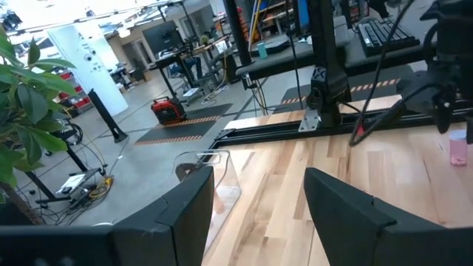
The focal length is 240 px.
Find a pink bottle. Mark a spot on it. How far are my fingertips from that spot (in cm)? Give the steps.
Where the fingertips would meet: pixel (260, 176), depth ≈ 11.0 cm
Pink bottle: pixel (459, 147), depth ≈ 40.2 cm
Forward = object depth − fingertip depth = 40.2 − 11.0 = 29.2 cm
Right of the fingertips ≈ 36.5 cm
Down from the fingertips ≈ 0.2 cm
Total distance = √(forward² + right² + down²) = √(29.2² + 36.5² + 0.2²) = 46.7 cm
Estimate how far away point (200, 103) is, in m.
4.493
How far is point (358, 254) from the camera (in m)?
0.067
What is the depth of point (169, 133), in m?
3.736
